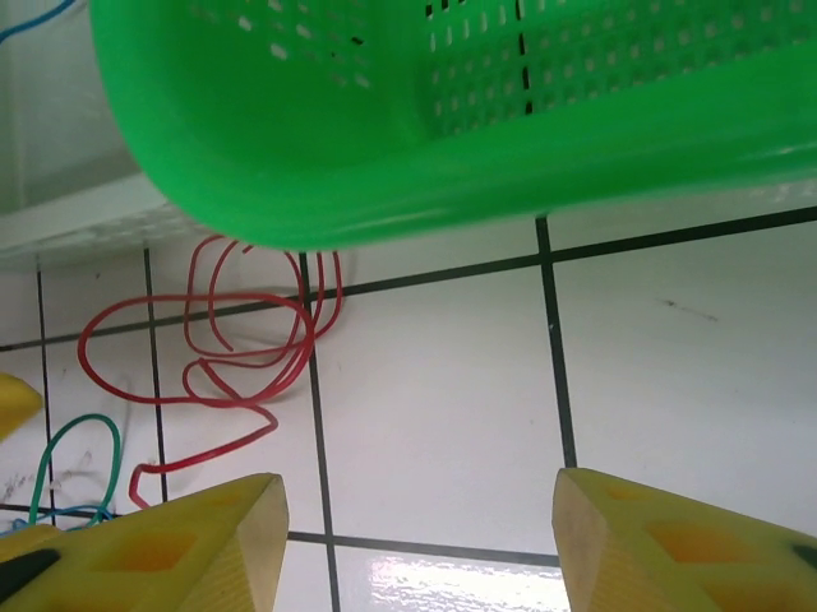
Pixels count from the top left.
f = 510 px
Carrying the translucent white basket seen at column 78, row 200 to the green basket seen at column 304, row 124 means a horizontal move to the right in the frame.
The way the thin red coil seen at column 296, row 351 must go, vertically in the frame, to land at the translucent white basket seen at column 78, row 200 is up.
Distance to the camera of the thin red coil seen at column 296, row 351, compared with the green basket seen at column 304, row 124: farther.
